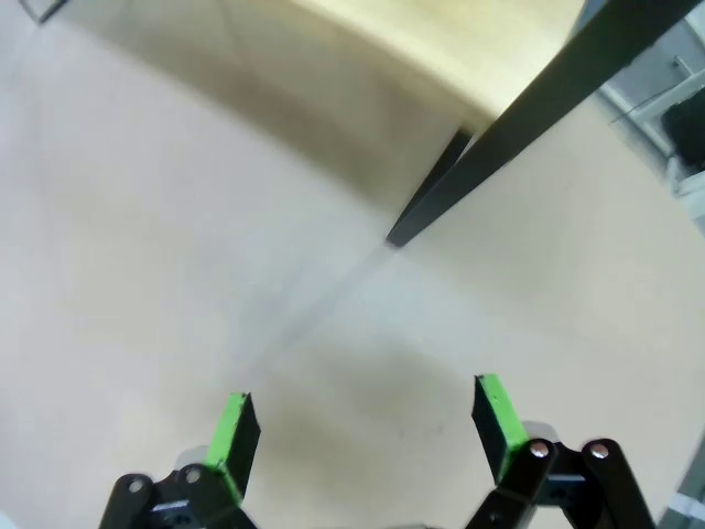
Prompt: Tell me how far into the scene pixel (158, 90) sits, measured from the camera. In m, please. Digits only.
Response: 0.248

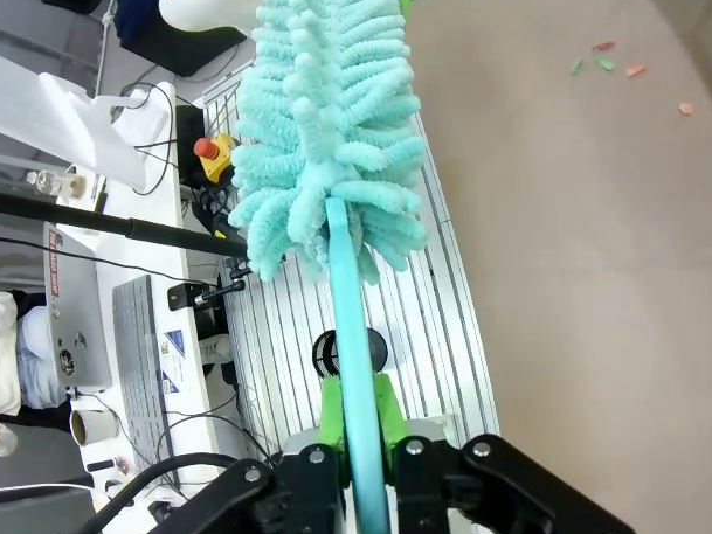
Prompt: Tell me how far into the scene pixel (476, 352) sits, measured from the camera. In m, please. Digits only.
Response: 0.567

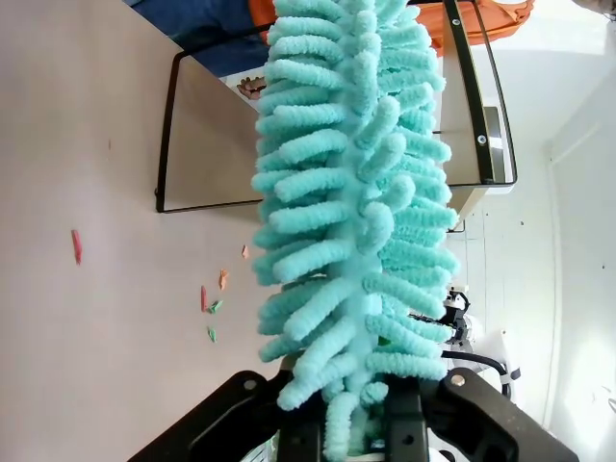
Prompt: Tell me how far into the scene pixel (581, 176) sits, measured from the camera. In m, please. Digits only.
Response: 2.340

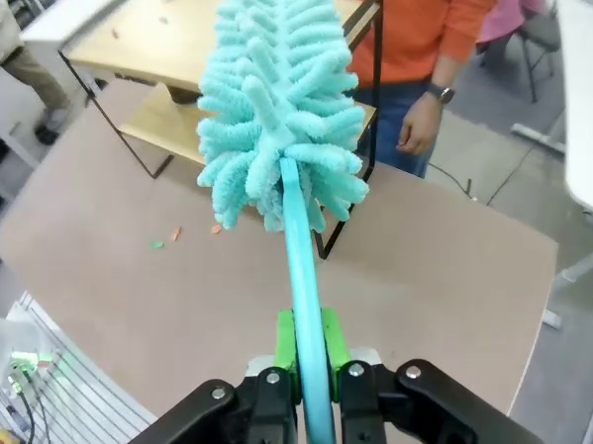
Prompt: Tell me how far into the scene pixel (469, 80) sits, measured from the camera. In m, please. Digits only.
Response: 1.875

